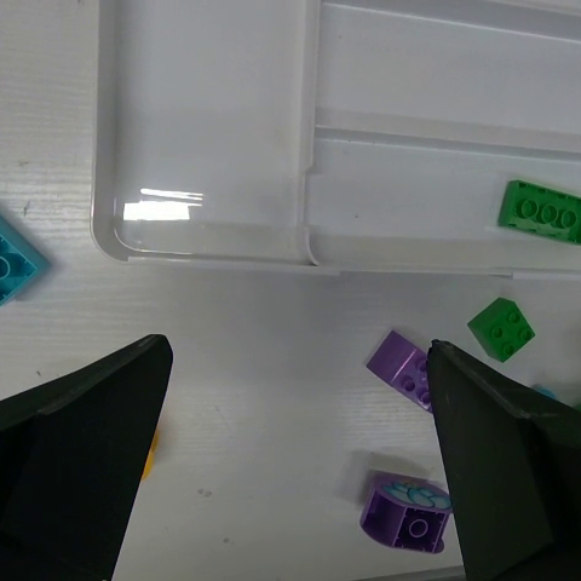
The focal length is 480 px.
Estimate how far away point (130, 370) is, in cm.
12.0
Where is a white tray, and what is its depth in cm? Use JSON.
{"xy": [309, 136], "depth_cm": 29.2}
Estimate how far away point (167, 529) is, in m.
0.319
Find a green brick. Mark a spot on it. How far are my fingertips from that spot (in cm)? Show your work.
Where the fingertips would meet: at (294, 348), depth ≈ 14.9 cm
Green brick: at (538, 211), depth ≈ 31.9 cm
Ahead = object depth − fingertip depth = 31.9 − 14.9 = 17.0 cm
Right of the fingertips ≈ 15.8 cm
Down from the fingertips ≈ -7.3 cm
Distance = √(ahead² + right² + down²) = √(17.0² + 15.8² + (-7.3)²) = 24.3 cm
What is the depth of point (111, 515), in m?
0.110
